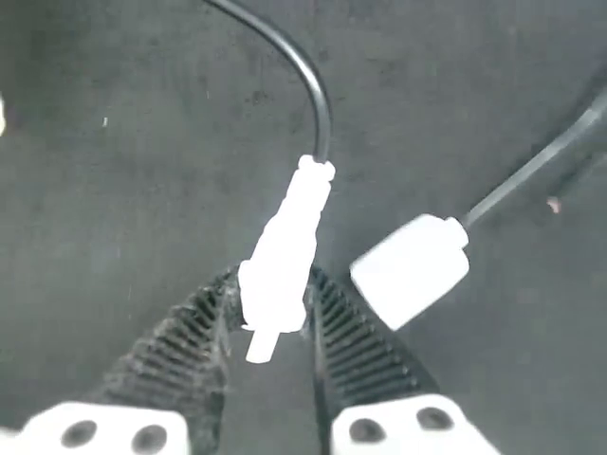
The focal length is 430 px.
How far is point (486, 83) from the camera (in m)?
0.207
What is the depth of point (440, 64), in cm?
20.2
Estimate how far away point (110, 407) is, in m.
0.078
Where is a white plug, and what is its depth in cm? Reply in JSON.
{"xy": [420, 261], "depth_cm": 20.5}
